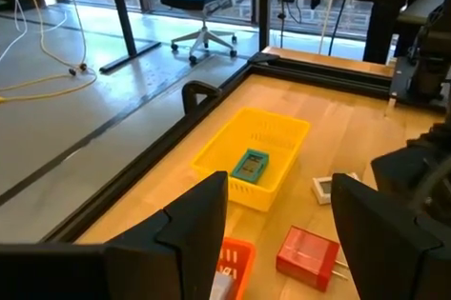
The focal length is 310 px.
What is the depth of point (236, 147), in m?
0.479
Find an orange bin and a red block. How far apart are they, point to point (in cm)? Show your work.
Orange bin: pixel (237, 252), depth: about 29.3 cm
Red block: pixel (307, 253), depth: about 31.7 cm
Gap across the image: about 7.2 cm
Depth gap = 31.7 - 29.3 = 2.4 cm
Distance = sqrt(gap across the image^2 + depth gap^2) = sqrt(7.2^2 + 2.4^2) = 7.6 cm
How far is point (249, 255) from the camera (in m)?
0.284
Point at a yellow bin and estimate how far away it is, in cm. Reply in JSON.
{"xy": [269, 132], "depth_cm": 48.7}
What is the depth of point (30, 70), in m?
2.715
